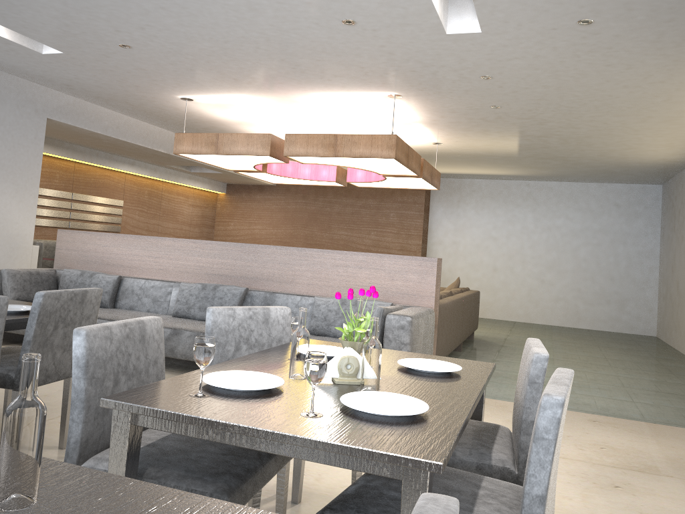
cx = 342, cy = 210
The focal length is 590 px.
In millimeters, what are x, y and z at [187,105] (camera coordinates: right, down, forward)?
(-1741, -1180, 6648)

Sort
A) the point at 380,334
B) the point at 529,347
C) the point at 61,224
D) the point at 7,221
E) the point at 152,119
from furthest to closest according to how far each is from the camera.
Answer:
the point at 61,224
the point at 152,119
the point at 7,221
the point at 380,334
the point at 529,347

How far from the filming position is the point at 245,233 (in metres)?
11.7

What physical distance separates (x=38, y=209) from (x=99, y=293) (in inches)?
235

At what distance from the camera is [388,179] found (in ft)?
23.5

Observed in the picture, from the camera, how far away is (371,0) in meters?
3.51

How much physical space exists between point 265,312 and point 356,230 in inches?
341

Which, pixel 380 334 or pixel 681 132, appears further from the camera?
pixel 681 132

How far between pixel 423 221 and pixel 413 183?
132 inches

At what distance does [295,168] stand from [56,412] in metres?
4.86

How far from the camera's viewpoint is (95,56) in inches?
199

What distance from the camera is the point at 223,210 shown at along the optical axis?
1195 cm

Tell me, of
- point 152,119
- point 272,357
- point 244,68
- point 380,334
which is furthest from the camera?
point 152,119

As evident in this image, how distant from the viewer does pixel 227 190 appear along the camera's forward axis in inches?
471

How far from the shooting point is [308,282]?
4.93m

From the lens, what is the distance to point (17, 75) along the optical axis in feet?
19.3

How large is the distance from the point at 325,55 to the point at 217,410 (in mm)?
3667

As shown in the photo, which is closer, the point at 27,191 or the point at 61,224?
the point at 27,191

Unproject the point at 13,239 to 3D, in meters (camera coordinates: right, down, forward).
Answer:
(-3.33, 0.29, 5.99)

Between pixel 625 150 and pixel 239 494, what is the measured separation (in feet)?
23.3

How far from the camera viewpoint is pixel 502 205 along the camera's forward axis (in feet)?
35.0

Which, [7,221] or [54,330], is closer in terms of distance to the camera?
[54,330]

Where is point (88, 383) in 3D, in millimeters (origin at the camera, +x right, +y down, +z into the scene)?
(-641, 438, 1493)
